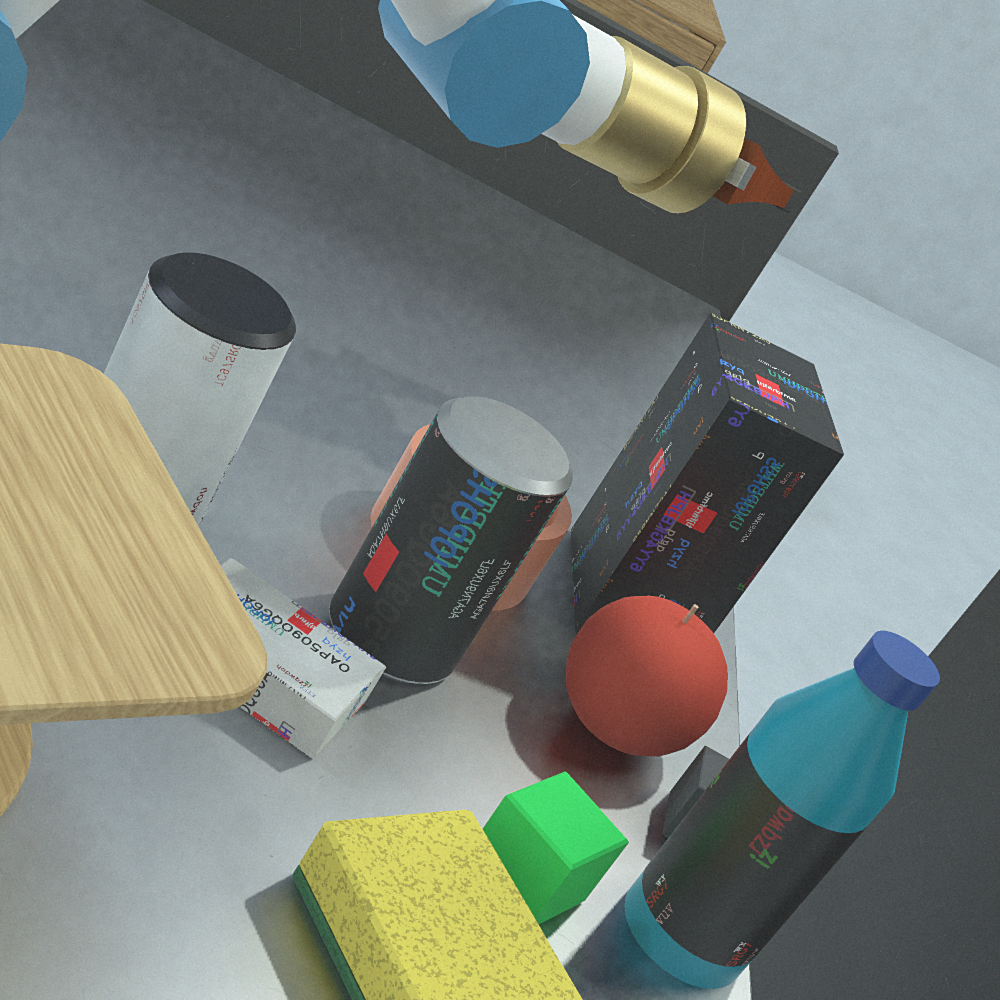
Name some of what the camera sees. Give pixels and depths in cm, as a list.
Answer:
- bottle (779, 816): 63.1 cm

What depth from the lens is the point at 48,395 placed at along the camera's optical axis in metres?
0.60

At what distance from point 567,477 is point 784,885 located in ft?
0.63

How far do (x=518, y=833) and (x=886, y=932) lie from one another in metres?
0.79

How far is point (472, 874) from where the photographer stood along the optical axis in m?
0.62

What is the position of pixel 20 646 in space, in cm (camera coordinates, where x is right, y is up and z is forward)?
(-14.3, -4.4, 48.8)

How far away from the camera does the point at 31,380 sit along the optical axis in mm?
600

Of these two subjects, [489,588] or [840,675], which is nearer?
[840,675]

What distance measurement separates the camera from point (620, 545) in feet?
2.74

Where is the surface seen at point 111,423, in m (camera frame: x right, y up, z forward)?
(-0.144, 0.028, 0.603)

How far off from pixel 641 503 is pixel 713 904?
0.24 m

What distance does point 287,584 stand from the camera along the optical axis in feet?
2.49

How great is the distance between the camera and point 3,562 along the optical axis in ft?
1.69

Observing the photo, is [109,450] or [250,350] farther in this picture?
[250,350]

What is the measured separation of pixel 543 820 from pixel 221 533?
22.0cm

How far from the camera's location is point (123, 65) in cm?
115.0

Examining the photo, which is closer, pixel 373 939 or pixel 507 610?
pixel 373 939

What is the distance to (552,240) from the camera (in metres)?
1.29
